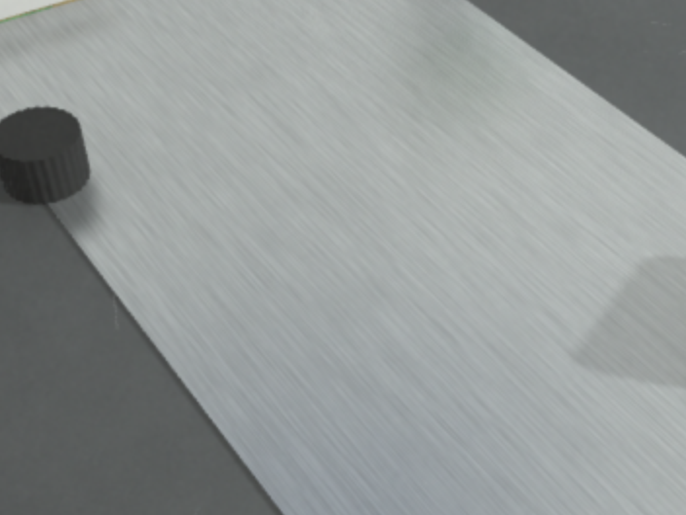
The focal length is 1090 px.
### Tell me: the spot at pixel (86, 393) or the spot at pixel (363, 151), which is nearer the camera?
the spot at pixel (86, 393)

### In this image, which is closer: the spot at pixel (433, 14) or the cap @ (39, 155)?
the cap @ (39, 155)

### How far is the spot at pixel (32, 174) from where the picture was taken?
18.4 inches

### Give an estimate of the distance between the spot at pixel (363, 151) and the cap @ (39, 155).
5.6 inches

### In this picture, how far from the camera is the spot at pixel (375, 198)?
18.9 inches

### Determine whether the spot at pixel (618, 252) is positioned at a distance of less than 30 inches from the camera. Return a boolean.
true

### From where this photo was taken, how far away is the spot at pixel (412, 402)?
15.7 inches

